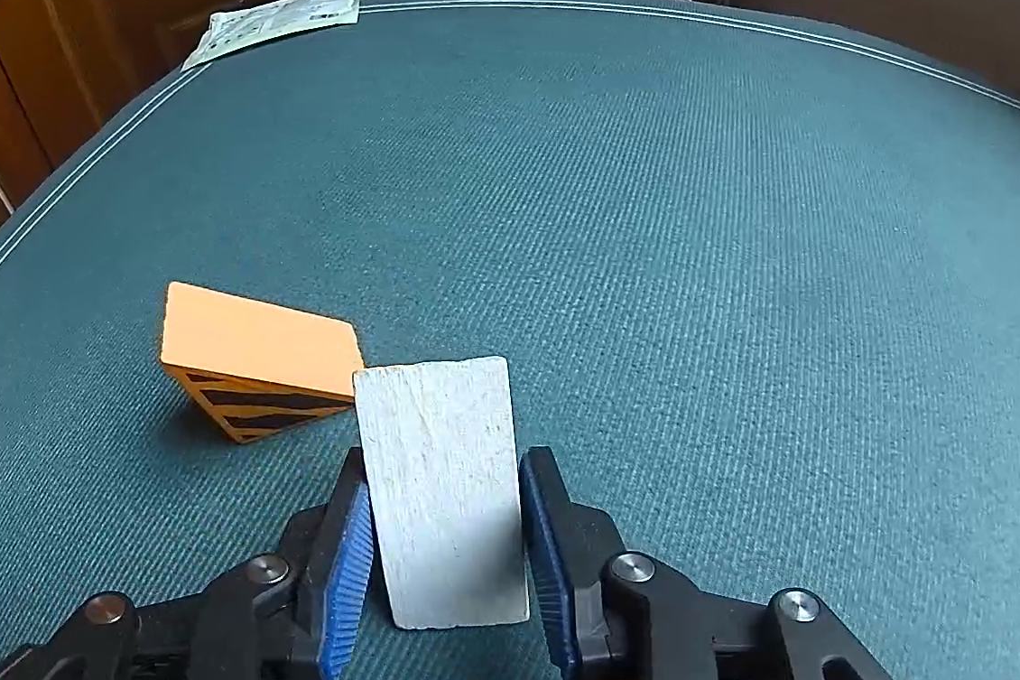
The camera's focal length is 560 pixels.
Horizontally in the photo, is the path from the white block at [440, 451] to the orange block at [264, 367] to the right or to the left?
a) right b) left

b

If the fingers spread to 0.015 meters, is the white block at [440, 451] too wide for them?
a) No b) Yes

b

